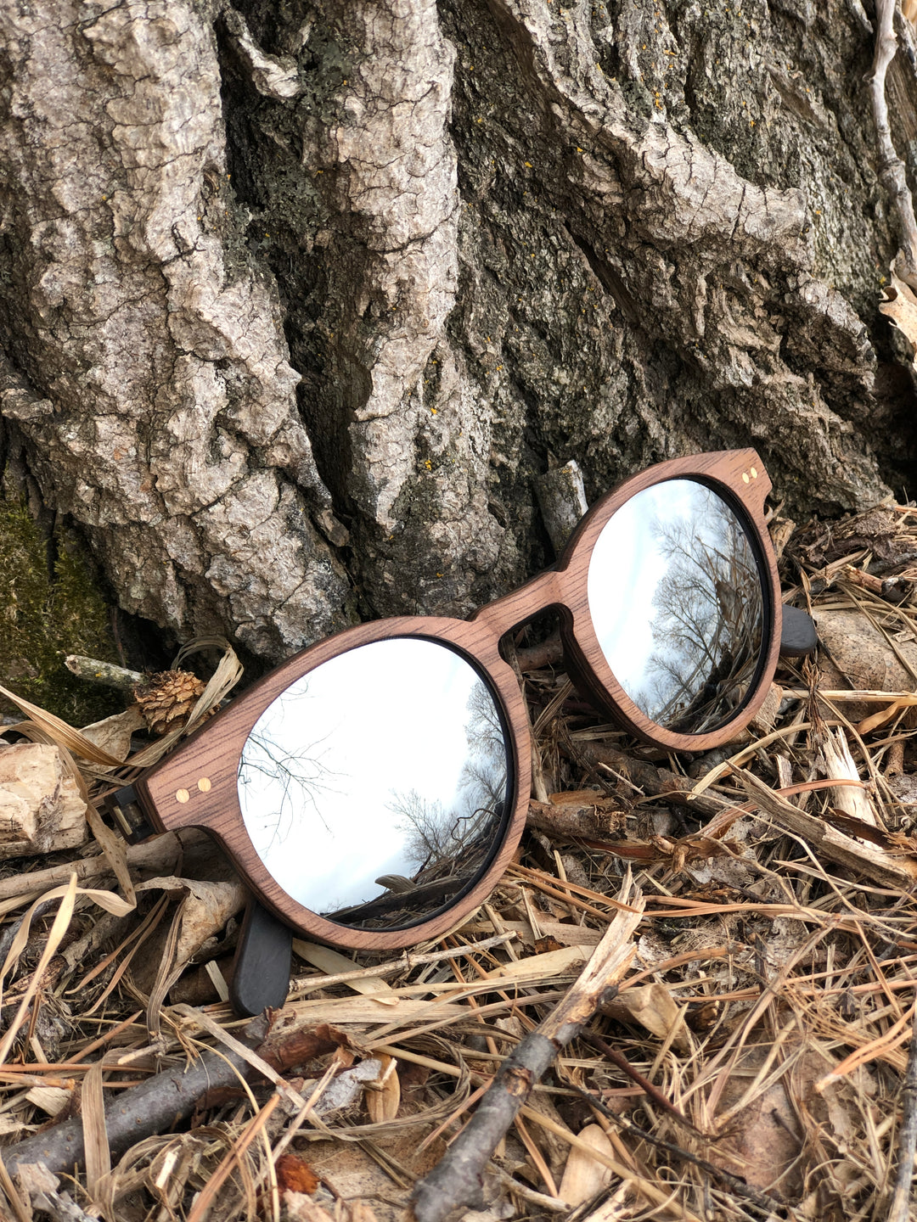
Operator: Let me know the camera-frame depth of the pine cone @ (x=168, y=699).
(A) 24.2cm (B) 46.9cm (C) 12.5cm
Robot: A
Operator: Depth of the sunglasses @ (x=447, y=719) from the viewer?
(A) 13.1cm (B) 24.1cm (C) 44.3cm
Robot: B
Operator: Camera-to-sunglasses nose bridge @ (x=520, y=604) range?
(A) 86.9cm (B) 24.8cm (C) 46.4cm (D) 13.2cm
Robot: B
